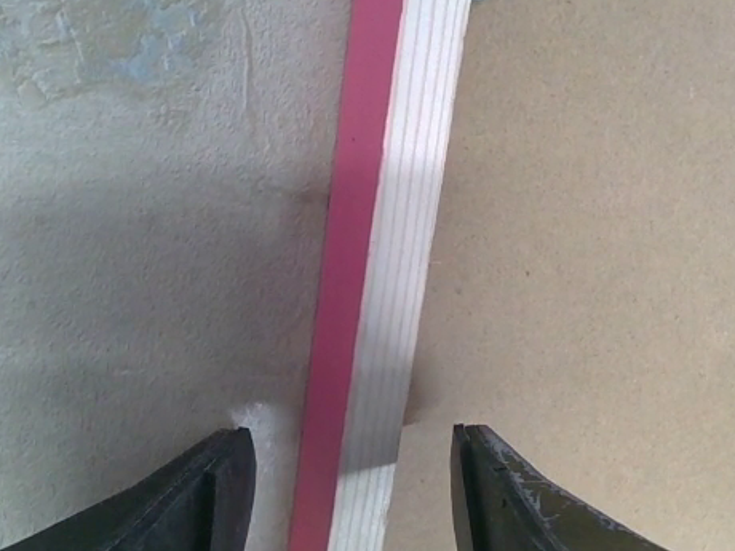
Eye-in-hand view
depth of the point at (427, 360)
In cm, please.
Depth: 16.0 cm.
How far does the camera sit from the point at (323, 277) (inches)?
It's 5.8 in away.
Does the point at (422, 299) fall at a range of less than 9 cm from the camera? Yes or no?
no
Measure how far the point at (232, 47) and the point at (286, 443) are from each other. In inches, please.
That's roughly 3.3 in.
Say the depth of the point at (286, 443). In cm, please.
The camera is 15.5 cm from the point at (286, 443).
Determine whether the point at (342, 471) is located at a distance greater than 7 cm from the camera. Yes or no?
yes
